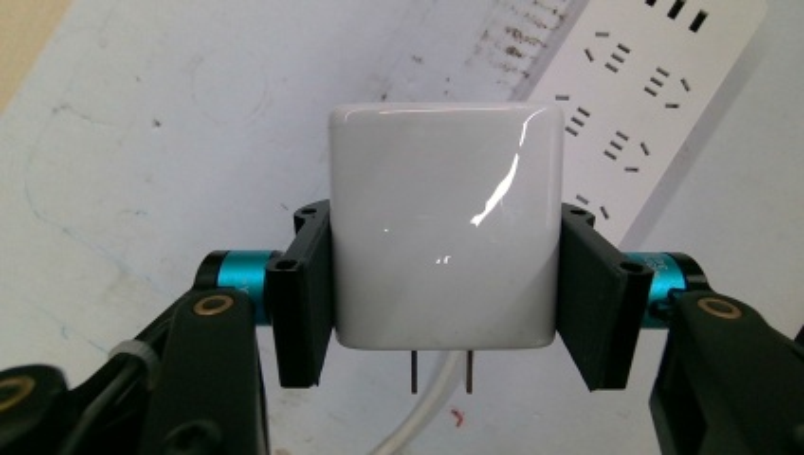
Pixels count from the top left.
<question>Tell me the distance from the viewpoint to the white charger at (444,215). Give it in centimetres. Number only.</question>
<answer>9.1</answer>
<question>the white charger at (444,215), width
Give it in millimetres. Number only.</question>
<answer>51</answer>
